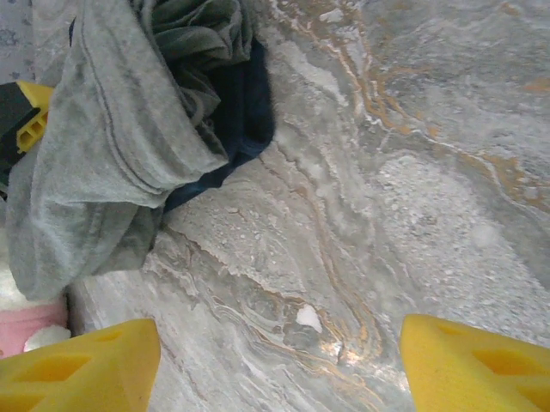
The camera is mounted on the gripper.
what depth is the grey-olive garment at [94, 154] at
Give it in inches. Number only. 7.7
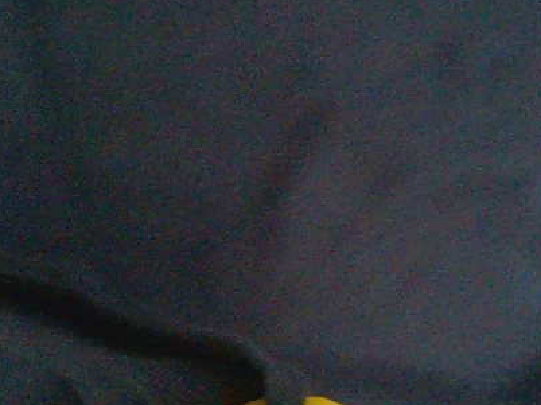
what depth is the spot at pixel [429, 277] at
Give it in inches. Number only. 6.9
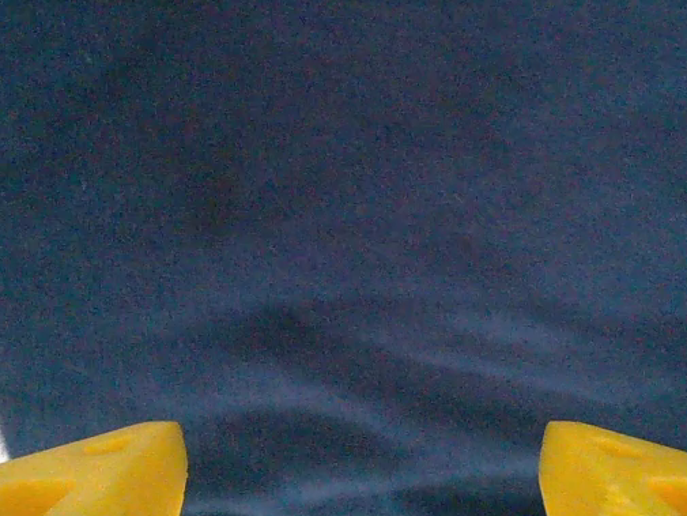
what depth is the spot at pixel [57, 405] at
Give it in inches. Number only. 4.9
